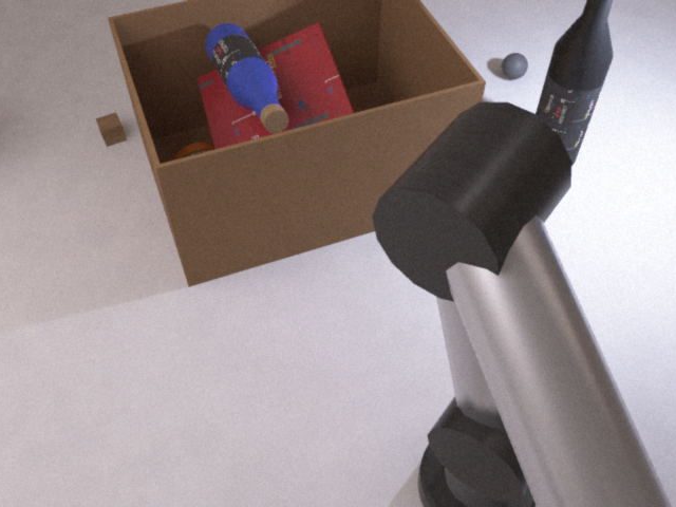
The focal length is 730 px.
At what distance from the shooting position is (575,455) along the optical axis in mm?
414

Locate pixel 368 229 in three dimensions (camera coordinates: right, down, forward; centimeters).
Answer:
(4.1, -3.3, 100.3)

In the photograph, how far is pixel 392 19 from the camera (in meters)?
1.070

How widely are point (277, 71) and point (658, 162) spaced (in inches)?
22.99

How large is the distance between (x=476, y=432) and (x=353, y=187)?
40.7 centimetres

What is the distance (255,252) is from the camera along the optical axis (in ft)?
3.117

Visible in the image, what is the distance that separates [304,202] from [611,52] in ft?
1.447

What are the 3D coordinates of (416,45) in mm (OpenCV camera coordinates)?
(110, -290, 1015)

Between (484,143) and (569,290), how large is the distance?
0.347ft

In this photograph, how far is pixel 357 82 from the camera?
1193mm

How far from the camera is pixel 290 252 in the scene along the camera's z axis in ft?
3.210

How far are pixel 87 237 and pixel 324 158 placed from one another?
373 millimetres

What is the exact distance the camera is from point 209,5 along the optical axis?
98.9 centimetres

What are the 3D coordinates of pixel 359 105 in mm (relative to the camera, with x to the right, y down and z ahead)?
(35, -240, 1173)

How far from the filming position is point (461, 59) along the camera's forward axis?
901 millimetres

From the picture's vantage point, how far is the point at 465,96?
2.870 feet

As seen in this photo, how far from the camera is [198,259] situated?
91.7 centimetres
